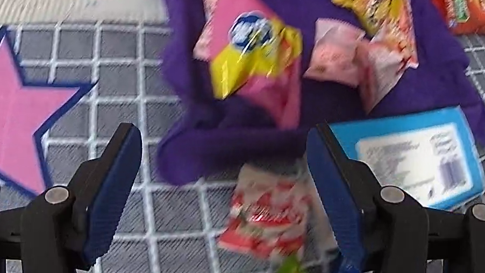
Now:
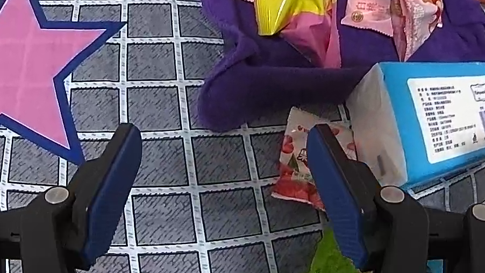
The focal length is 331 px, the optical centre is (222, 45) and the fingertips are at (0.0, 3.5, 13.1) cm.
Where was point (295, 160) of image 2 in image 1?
[244, 214]
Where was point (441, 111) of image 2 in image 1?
[394, 169]
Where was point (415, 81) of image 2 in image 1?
[367, 141]
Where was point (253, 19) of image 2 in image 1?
[209, 81]
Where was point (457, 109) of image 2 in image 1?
[412, 165]
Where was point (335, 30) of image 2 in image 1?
[295, 85]
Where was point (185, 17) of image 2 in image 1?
[150, 77]
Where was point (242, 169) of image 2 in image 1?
[196, 220]
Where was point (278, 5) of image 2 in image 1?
[230, 69]
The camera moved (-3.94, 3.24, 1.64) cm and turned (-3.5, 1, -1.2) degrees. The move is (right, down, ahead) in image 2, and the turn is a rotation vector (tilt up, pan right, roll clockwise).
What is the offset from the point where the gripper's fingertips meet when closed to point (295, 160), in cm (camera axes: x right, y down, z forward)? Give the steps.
Same point in image 1: (244, 214)
Lens distortion: significant, but it mostly cancels in the depth
Without the rotation = (244, 214) rotated by (3.5, -1, 1.2) degrees = (234, 189)
Disparity in x = 234 - 295 = -61 px
Pixels from centre = 234 - 222 = 12 px
Depth = (focal length · move right - pixels from centre · move ahead) / disparity = (331 · (-3.94) - 12 · 1.64) / (-61) = (-1304.14 - 19.68) / (-61) = -1323.82 / (-61) = 21.7 cm
Right of the camera ≈ 5.1 cm
Down from the camera ≈ 8.0 cm
From the fingertips = (right, down, depth) - fingertips = (5.1, 8.0, 21.7) - (0.0, 3.5, 13.1) = (5.1, 4.5, 8.6) cm
Between the fingers? no
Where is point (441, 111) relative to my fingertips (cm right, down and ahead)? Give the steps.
Same point in image 1: (394, 169)
Lens distortion: too large to triangulate
Depth by eye ≈ 19.8 cm
Right of the camera ≈ 15.9 cm
Down from the camera ≈ 4.8 cm
From the fingertips = (right, down, depth) - fingertips = (15.9, 4.8, 19.8) - (0.0, 3.5, 13.1) = (15.9, 1.3, 6.7) cm
Between the fingers? no
